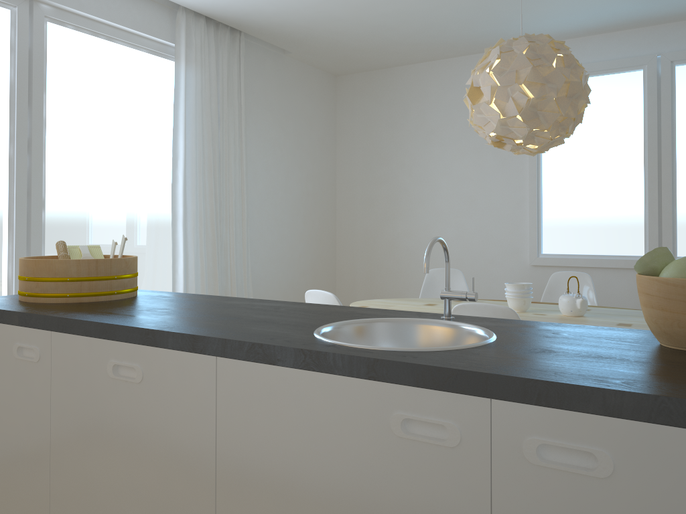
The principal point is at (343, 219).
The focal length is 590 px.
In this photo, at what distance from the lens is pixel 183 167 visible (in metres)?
4.05

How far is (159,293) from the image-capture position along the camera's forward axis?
2.15m

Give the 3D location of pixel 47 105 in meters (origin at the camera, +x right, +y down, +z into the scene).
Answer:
(-1.69, -0.66, 3.40)

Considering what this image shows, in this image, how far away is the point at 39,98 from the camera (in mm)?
3326

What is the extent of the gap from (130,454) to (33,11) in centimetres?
283

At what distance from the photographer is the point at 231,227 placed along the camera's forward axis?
443 centimetres

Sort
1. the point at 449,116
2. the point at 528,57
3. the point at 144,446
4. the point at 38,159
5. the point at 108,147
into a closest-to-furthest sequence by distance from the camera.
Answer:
the point at 144,446, the point at 528,57, the point at 38,159, the point at 108,147, the point at 449,116

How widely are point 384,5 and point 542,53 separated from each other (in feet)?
4.70

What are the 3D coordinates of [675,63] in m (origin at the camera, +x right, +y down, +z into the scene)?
(2.41, -1.13, 4.30)

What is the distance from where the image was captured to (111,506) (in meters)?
1.45

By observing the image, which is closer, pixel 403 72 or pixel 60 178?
pixel 60 178

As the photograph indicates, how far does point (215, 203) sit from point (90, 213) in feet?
2.96

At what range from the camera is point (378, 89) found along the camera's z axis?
5.62 meters

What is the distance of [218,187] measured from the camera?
4291mm

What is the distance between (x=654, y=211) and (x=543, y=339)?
3.61 m

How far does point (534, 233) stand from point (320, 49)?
233cm

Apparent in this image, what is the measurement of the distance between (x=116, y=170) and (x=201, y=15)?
129 centimetres

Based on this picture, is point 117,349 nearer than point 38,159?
Yes

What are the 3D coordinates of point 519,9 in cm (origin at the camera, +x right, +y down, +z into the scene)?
(121, -145, 407)

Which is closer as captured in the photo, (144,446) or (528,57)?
(144,446)

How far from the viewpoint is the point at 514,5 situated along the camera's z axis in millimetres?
3998

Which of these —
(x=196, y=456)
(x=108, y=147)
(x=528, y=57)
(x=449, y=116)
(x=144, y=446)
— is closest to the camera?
(x=196, y=456)

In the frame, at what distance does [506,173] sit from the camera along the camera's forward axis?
497 centimetres
